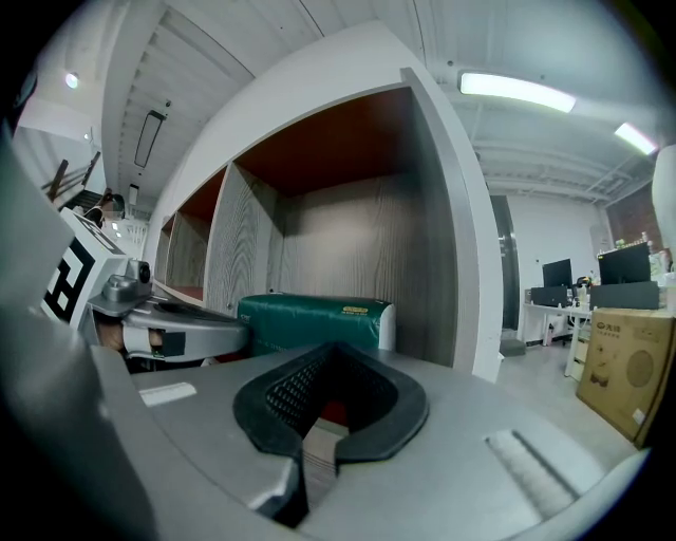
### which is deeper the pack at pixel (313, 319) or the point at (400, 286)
the point at (400, 286)

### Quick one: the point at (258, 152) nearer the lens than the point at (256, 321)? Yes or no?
no

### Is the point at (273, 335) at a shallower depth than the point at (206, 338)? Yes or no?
no

